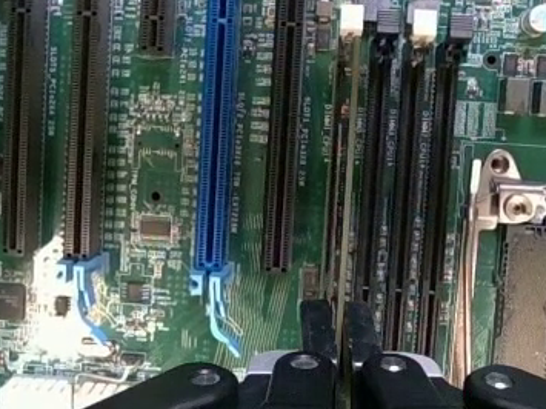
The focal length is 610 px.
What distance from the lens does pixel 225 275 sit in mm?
187

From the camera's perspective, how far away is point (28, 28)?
177 millimetres

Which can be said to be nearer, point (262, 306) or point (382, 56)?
point (382, 56)

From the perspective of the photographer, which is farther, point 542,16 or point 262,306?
point 262,306

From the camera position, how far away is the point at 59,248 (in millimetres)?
196

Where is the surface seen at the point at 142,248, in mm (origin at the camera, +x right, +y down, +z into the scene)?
(-41, 14, 195)

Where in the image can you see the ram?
[348, 188]

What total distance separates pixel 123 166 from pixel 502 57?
0.122m

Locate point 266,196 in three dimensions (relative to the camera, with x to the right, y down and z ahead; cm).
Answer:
(-0.2, -0.3, 18.4)

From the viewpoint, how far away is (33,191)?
7.41 inches

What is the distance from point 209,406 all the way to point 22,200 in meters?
0.112

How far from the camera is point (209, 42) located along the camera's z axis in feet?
0.575

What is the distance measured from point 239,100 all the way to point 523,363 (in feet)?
0.399

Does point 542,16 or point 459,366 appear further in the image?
point 459,366

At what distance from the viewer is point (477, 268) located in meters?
0.191

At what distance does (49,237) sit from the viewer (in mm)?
196

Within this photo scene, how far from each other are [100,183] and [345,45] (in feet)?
0.282

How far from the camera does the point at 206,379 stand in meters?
0.106
